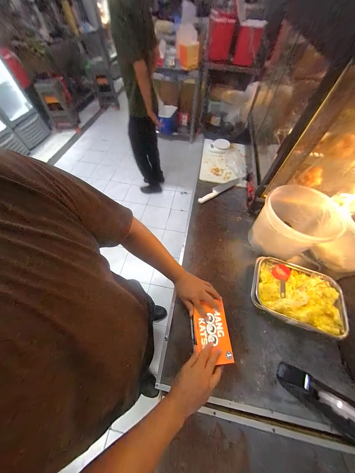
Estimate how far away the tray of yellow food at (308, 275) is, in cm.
54.8
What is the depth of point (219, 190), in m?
0.841
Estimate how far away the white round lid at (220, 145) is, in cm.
100.1
